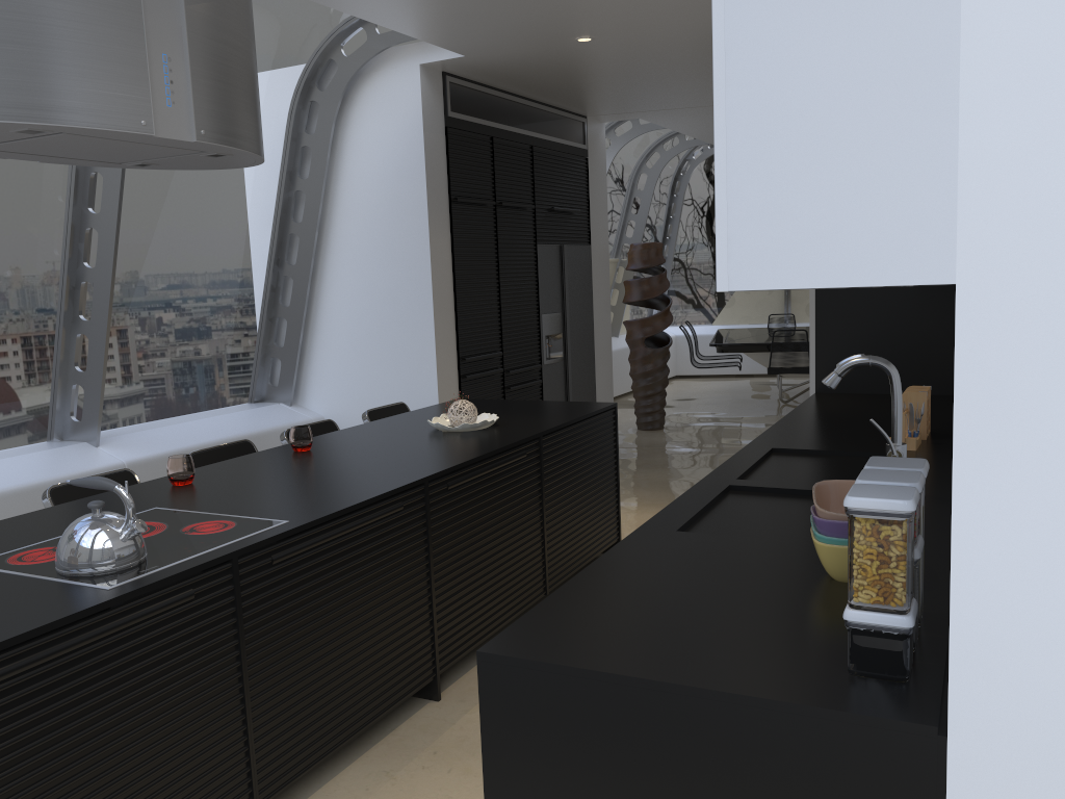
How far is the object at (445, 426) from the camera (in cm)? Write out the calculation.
Endpoints: (428, 421), (497, 419)
Physical size ≈ 32.9 cm
Apparent size = √((497 - 428)² + (421 - 419)²) = 69 px
Focal length ≈ 920 px
Depth = focal length × physical size / apparent size = 920 × 32.9 / 69 = 438.7 cm
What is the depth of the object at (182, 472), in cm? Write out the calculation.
Endpoints: (180, 454), (180, 486)
Physical size ≈ 11.7 cm
Apparent size = 486 - 454 = 32 px
Depth = focal length × physical size / apparent size = 920 × 11.7 / 32 = 336.4 cm
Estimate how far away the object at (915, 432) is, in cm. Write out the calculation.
Endpoints: (921, 412), (892, 442)
Physical size ≈ 16.1 cm
Apparent size = √((921 - 892)² + (442 - 412)²) = 42 px
Depth = focal length × physical size / apparent size = 920 × 16.1 / 42 = 352.7 cm
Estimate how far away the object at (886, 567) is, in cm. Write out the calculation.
Endpoints: (887, 456), (878, 676)
Physical size ≈ 40.5 cm
Apparent size = √((887 - 878)² + (676 - 456)²) = 220 px
Depth = focal length × physical size / apparent size = 920 × 40.5 / 220 = 169.4 cm
